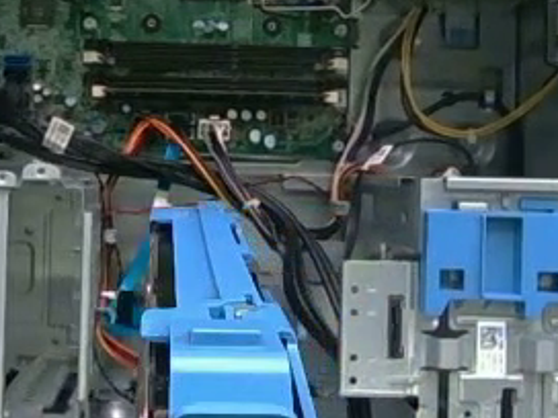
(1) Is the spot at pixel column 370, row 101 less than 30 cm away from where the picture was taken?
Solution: no
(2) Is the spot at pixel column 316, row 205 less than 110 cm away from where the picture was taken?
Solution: yes
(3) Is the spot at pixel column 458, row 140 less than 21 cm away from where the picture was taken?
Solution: no
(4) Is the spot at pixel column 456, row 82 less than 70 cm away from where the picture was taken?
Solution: yes
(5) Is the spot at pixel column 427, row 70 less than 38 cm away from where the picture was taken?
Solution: no
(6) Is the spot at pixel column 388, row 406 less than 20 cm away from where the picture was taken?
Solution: no
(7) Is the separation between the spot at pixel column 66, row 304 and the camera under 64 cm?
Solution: yes
